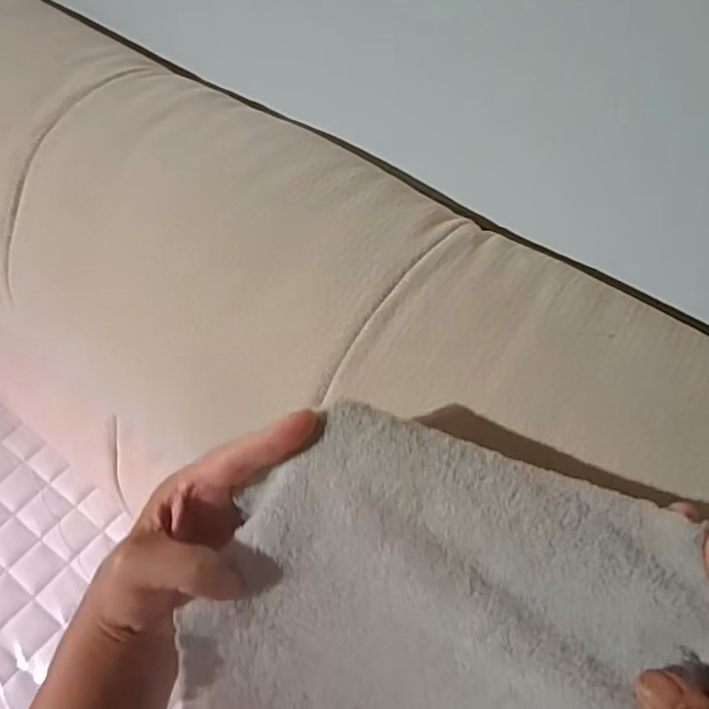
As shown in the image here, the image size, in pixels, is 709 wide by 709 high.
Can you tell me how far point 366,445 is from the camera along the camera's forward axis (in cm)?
27.8

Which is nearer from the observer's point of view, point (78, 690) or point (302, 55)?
point (78, 690)

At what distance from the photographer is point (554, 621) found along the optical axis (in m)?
0.252

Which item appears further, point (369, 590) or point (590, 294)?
point (590, 294)

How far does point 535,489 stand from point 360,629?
0.113 metres

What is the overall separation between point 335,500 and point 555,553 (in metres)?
0.107

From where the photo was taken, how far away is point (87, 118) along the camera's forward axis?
48.2 centimetres

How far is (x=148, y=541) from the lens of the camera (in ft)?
0.911

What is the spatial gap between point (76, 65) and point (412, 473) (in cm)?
47.4

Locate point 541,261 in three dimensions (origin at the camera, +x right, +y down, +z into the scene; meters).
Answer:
(0.124, -0.061, 0.377)

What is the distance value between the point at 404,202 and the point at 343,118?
4.051ft

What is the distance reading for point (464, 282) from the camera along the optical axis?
356 millimetres

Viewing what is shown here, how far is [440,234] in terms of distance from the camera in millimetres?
386

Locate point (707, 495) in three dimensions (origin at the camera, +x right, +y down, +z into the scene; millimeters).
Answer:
(176, 70, 269)

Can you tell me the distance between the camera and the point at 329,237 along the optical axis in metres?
0.386

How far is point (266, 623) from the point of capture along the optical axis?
0.288 meters

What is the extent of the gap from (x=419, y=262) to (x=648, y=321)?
0.144 m

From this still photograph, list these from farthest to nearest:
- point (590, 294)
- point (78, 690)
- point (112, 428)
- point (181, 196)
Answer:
point (112, 428) > point (181, 196) > point (590, 294) > point (78, 690)

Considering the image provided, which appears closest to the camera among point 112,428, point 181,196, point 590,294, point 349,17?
point 590,294

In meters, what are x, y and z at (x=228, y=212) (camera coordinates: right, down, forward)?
(-0.085, -0.096, 0.416)

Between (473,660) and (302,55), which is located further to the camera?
(302,55)

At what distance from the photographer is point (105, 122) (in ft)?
1.565
